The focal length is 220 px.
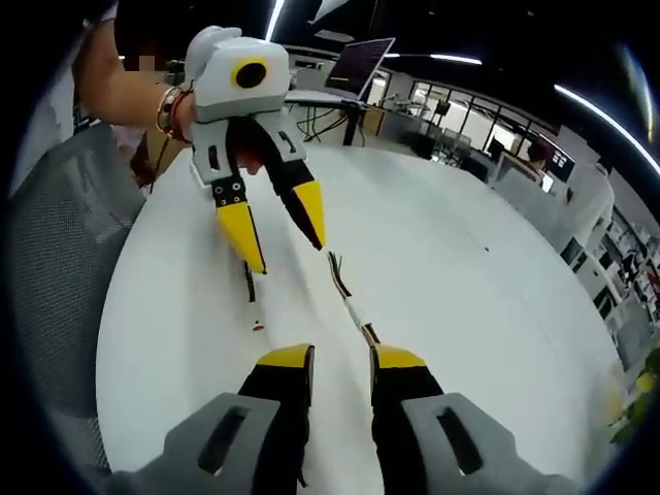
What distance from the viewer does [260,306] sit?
0.606ft

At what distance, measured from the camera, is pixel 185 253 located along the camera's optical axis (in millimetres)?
205

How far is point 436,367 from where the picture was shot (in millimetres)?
170

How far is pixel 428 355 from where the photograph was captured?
18.0cm

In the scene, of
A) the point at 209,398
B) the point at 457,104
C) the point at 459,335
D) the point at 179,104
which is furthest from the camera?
the point at 457,104

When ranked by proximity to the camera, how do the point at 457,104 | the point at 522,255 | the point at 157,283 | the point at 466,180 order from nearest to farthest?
1. the point at 157,283
2. the point at 522,255
3. the point at 466,180
4. the point at 457,104

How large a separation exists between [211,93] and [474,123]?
576.8cm

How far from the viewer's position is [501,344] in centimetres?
19.7

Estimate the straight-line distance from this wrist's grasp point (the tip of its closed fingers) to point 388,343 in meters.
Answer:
0.073

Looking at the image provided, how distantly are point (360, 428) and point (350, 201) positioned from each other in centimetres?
32.3

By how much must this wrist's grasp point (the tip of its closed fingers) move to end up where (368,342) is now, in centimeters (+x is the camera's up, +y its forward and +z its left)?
(-2.7, 5.2, -1.6)

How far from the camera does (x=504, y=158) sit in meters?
1.459

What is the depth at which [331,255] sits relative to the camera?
0.251m

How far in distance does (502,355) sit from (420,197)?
367mm

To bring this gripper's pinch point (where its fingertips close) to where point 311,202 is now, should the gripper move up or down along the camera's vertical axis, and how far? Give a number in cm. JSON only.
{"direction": "up", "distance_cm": 8.9}

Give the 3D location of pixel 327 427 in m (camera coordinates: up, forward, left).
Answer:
(-0.129, 0.119, 0.007)

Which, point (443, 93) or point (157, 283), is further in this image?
point (443, 93)

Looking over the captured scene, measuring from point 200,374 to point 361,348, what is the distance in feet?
0.453

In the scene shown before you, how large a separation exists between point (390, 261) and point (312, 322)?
0.131 metres

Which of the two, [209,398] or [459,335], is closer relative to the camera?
[209,398]

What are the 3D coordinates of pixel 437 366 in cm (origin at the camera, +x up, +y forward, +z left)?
(-11.1, 17.1, -9.6)

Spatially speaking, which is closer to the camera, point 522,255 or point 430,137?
point 522,255

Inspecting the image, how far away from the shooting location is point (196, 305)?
166 millimetres

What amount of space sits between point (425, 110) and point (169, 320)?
220.76 inches

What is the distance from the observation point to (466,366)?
173mm

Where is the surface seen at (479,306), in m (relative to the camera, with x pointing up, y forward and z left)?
(-0.076, 0.240, -0.189)

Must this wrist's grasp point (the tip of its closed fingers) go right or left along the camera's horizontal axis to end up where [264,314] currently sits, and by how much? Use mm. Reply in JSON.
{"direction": "left", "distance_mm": 76}
